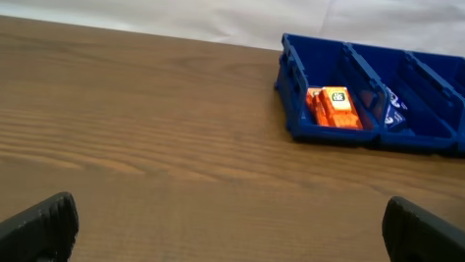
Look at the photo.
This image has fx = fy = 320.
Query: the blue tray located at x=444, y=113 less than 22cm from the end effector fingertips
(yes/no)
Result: no
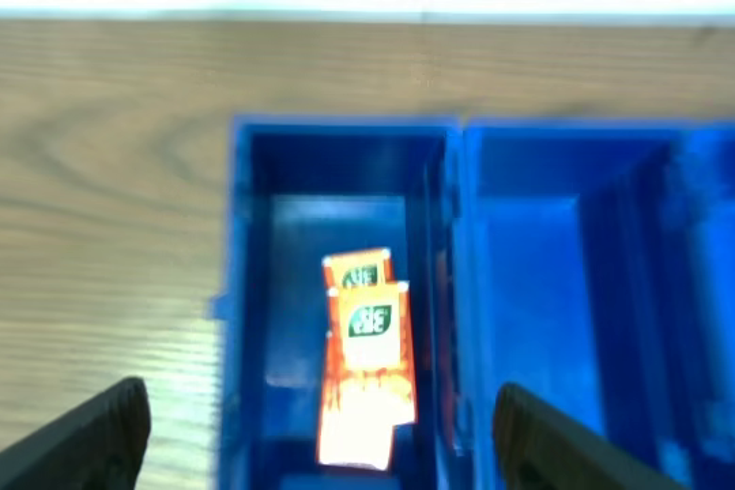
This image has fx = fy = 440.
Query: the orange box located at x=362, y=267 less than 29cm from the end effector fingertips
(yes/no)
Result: yes
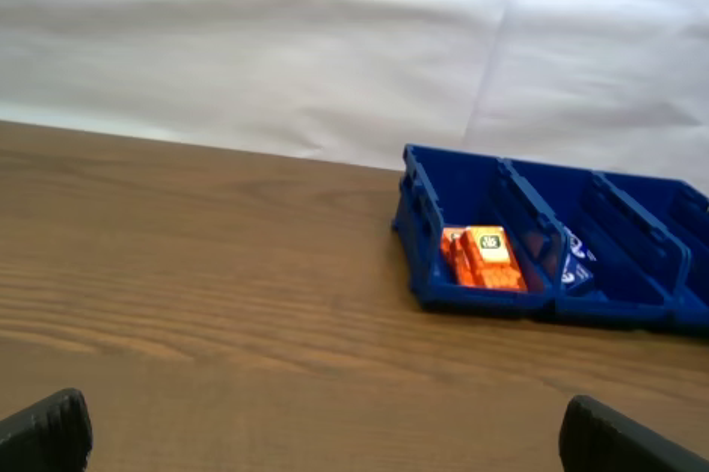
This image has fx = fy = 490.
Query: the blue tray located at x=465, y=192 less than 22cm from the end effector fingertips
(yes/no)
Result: no
